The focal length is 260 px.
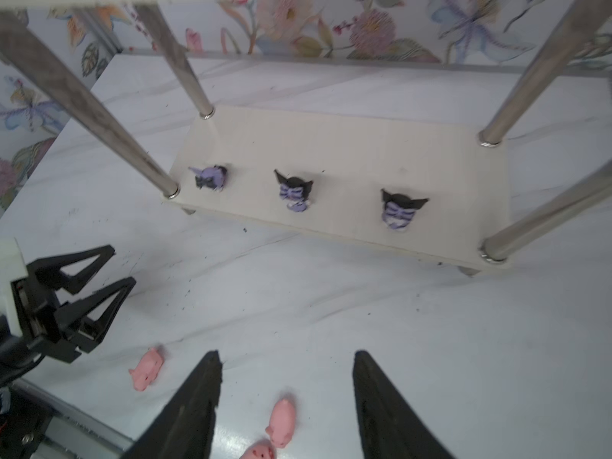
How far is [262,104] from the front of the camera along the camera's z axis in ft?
1.70

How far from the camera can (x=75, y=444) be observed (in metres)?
0.34

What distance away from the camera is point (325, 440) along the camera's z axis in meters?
0.33

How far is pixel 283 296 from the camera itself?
0.39m

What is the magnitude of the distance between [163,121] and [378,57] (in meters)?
0.50

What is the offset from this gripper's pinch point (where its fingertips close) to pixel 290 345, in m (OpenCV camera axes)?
(-0.015, 0.105, 0.270)

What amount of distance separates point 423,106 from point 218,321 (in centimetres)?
49.4

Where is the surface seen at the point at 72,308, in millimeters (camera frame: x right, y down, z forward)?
(-248, 79, 255)

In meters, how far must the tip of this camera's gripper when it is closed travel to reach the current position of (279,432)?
0.28

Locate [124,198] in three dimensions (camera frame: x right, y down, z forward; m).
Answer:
(-0.356, -0.057, 0.472)

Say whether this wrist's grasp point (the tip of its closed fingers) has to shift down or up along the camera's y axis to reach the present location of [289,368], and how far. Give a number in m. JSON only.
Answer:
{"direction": "down", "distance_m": 0.130}

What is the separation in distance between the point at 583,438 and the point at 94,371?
0.62m

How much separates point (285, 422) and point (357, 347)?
12.4cm

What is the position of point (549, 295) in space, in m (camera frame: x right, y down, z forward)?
(0.312, 0.078, 0.364)

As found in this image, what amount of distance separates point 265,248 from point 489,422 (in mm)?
341

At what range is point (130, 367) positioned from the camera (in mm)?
370

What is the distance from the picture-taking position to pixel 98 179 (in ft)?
1.61

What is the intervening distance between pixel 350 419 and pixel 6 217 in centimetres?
73.5

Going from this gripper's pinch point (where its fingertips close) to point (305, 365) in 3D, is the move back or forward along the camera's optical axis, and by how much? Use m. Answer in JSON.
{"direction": "forward", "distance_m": 0.261}

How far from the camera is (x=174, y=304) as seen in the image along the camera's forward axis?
39.6 cm

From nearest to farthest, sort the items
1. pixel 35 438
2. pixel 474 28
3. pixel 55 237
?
pixel 35 438 < pixel 55 237 < pixel 474 28

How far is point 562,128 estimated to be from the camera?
0.44m

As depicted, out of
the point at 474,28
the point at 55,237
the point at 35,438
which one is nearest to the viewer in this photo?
the point at 35,438

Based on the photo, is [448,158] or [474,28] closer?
[448,158]

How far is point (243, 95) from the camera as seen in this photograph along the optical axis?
0.53 metres

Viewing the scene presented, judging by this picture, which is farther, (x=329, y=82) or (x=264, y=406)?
(x=329, y=82)

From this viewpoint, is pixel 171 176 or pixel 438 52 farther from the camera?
pixel 438 52
